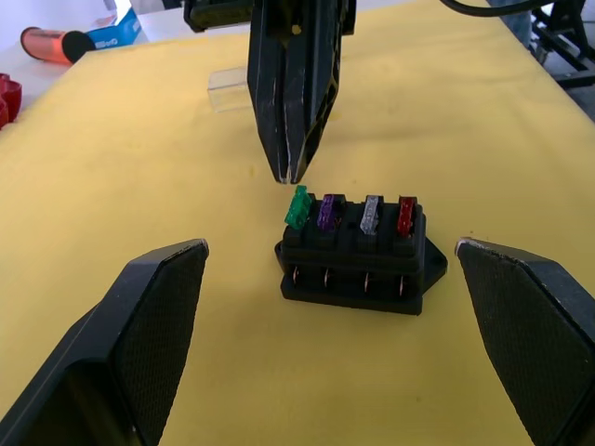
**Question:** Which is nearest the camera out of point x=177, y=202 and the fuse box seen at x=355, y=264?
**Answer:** fuse box seen at x=355, y=264

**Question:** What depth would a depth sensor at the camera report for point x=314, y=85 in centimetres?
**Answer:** 13.5

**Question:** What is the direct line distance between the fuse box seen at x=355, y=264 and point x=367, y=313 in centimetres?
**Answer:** 2.6

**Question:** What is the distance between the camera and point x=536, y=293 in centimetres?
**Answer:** 7.0

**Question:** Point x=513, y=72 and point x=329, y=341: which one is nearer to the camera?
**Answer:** point x=329, y=341

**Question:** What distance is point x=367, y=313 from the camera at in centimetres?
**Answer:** 16.1

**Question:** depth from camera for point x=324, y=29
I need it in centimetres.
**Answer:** 13.5

